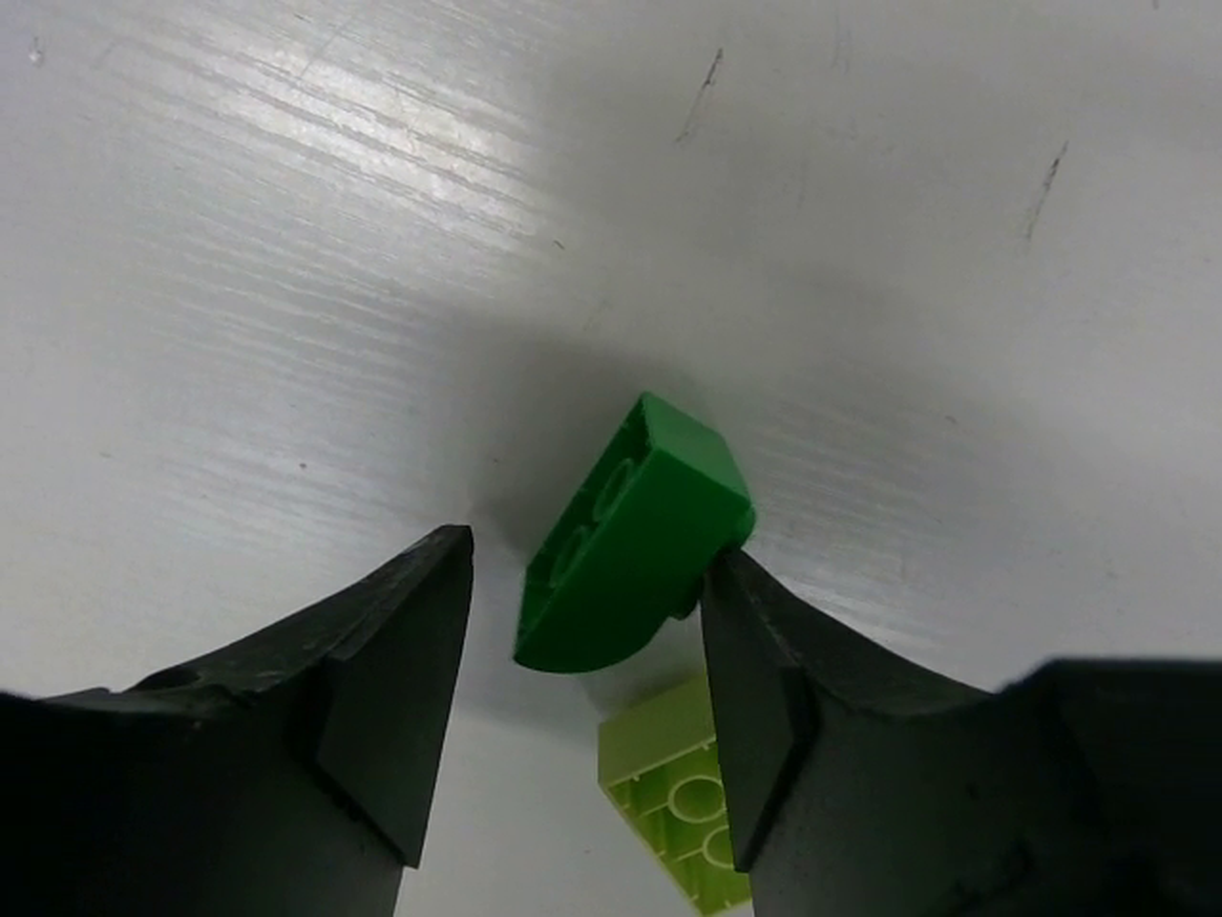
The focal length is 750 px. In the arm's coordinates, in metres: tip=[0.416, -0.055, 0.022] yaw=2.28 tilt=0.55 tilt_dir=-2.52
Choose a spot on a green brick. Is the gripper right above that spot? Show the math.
Green brick: pixel (663, 501)
Spot straight below the gripper: (580, 549)
Offset right in the image ≈ 0.014 m
Offset up in the image ≈ 0.018 m
Image right, in the arm's axes = (cos(yaw), sin(yaw)) = (cos(2.28), sin(2.28)) = (-0.651, 0.759)
Image up, in the arm's axes = (-sin(yaw), cos(yaw)) = (-0.759, -0.651)
Move = offset right · image right + offset up · image up = 0.014 · (-0.651, 0.759) + 0.018 · (-0.759, -0.651) = (-0.023, -0.001) m
Target = tip + move = (0.416, -0.055) + (-0.023, -0.001) = (0.393, -0.056) m
Distance to move = √((-0.023)² + (-0.001)²) = 0.023 m
Lined up (within 0.02 m)? 0.023 ≥ 0.02, so no
